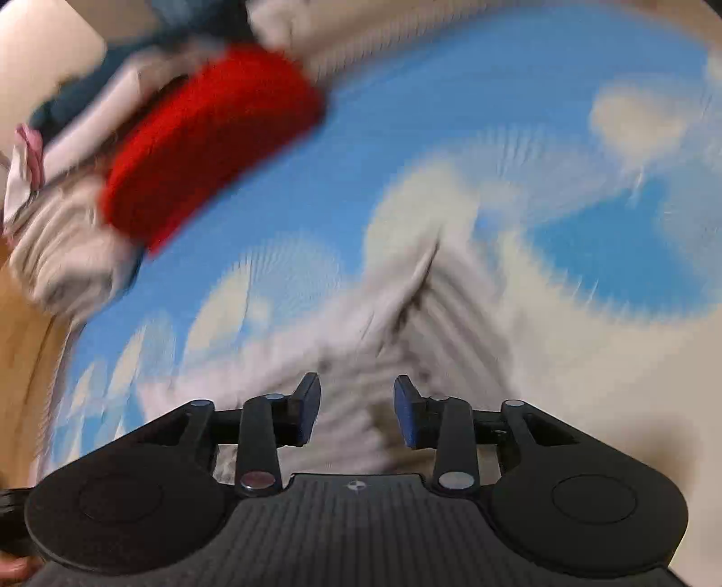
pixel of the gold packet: not in frame
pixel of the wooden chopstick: wooden chopstick not visible
range to the cloud sheet at <451, 113>: 0.44 m
